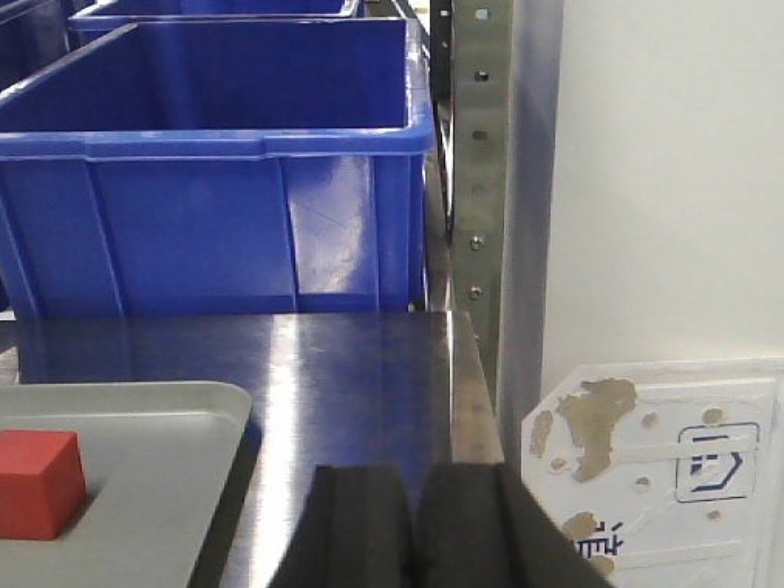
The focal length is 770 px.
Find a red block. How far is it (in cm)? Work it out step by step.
Pixel: (22, 483)
Opposite edges: (23, 430), (23, 537)
Span in pixels = 537 - 430 = 107 px
True span ~ 4.8 cm
Depth = focal length * true span / span in pixels = 770 * 4.8 / 107 = 34.5 cm
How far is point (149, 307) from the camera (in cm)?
60.2
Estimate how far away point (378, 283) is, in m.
0.594
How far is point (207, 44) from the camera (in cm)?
91.5
